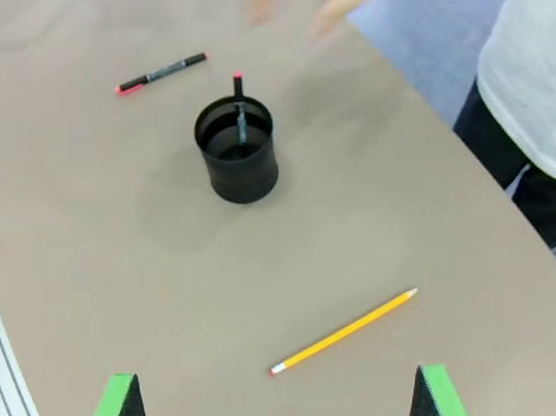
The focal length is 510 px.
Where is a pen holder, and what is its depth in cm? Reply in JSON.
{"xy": [243, 171], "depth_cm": 52.2}
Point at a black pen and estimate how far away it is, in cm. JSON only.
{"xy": [134, 85], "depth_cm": 66.1}
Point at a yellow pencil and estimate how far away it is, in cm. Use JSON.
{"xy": [404, 296], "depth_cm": 52.9}
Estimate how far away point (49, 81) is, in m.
0.686
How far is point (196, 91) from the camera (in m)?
0.656
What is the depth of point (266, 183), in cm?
57.2
